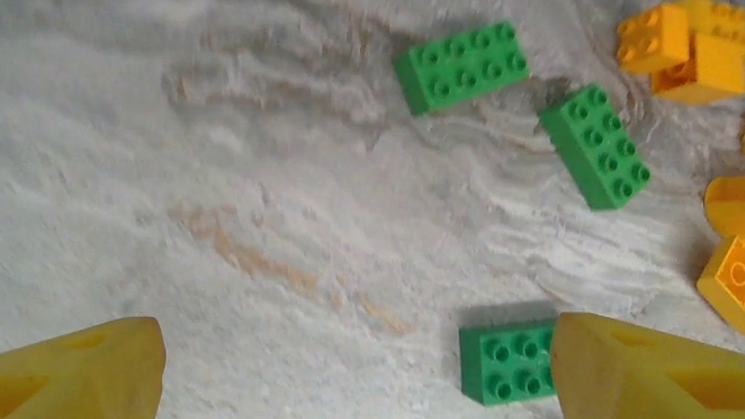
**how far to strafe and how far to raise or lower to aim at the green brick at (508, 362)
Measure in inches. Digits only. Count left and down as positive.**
-2.8, 4.7

